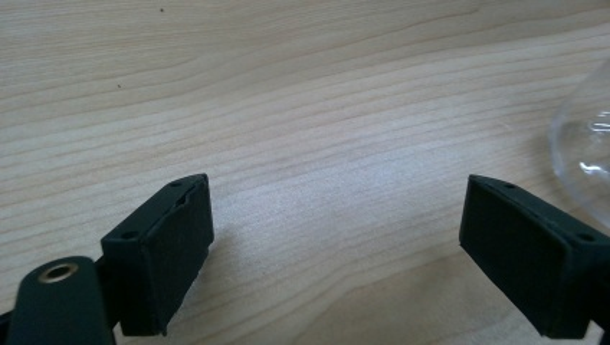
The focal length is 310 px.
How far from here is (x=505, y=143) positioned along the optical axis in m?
0.132

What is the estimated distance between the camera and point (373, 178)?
122mm

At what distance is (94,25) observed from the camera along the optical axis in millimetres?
158

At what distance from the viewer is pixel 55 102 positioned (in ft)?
0.437

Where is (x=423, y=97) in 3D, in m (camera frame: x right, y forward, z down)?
(0.054, 0.143, -0.035)

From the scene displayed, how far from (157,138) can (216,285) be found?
2.55 inches

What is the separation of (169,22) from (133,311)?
149mm

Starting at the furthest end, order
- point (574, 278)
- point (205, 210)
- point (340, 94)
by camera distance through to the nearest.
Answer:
point (340, 94)
point (205, 210)
point (574, 278)

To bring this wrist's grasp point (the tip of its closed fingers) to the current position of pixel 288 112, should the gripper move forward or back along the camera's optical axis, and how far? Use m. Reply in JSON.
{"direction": "forward", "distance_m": 0.022}

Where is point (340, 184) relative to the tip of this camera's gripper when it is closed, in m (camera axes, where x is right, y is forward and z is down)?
(0.004, 0.006, -0.003)

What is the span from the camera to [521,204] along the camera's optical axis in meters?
0.071

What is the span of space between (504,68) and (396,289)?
126mm

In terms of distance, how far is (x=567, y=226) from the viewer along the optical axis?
0.063 m

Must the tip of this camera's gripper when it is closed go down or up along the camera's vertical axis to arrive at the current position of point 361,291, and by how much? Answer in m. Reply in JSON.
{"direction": "down", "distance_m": 0.031}

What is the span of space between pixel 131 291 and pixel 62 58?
13.9cm

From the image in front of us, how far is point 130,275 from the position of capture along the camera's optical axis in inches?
2.44

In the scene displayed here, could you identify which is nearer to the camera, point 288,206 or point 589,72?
point 288,206

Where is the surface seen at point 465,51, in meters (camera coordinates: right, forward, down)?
(0.083, 0.160, -0.063)

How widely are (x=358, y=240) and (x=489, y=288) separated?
0.046 m

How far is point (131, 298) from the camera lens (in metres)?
0.063

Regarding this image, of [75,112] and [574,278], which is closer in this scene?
[574,278]

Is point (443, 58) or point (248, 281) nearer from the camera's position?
point (248, 281)

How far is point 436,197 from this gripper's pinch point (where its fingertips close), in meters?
0.041

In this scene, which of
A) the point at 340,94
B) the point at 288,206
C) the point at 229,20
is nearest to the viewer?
the point at 288,206

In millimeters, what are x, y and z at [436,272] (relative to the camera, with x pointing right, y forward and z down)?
(44, 105, 34)

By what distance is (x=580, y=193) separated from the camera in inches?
4.80
